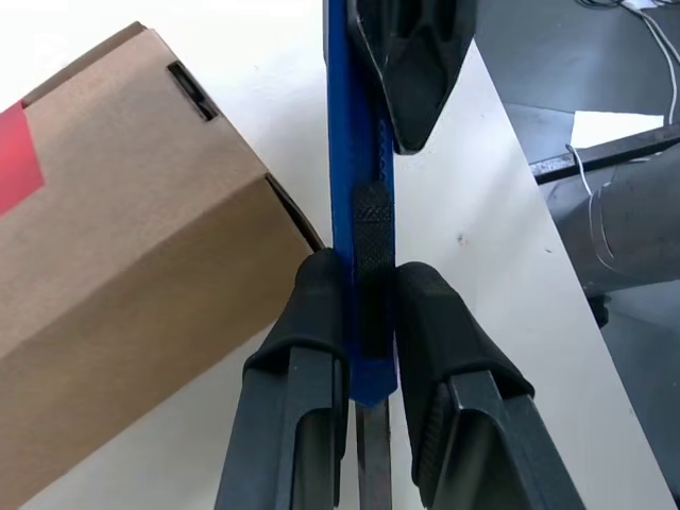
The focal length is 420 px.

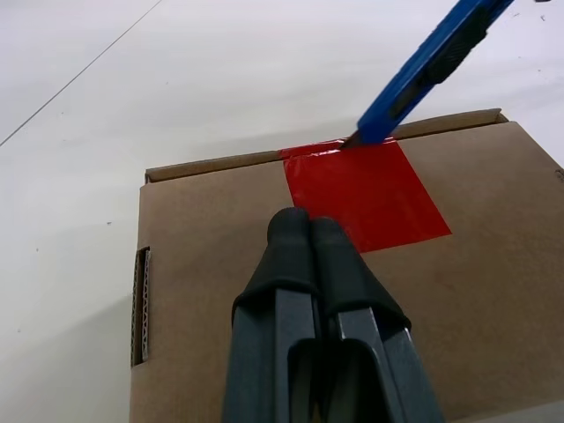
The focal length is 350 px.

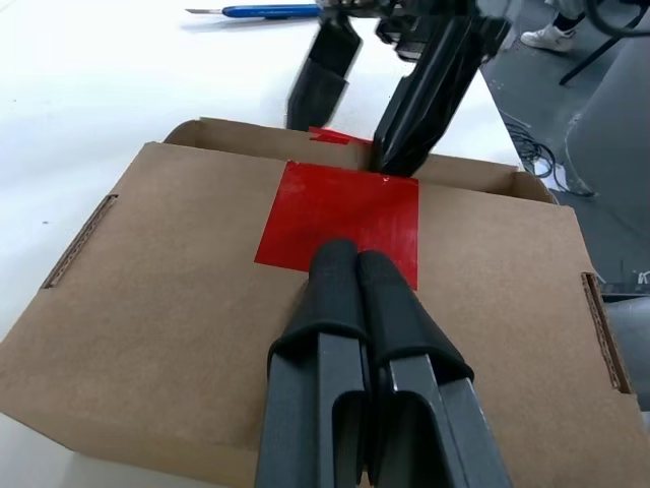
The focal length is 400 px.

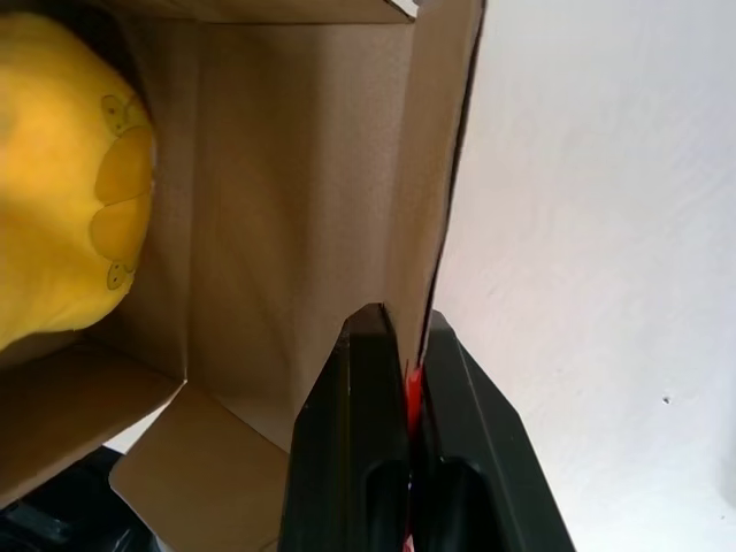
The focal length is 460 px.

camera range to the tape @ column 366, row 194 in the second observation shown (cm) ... 13
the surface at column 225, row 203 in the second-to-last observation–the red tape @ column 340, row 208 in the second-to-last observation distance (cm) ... 4
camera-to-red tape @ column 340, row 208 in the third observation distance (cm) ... 13
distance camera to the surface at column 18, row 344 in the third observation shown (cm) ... 9
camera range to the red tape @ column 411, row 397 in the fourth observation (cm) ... 7
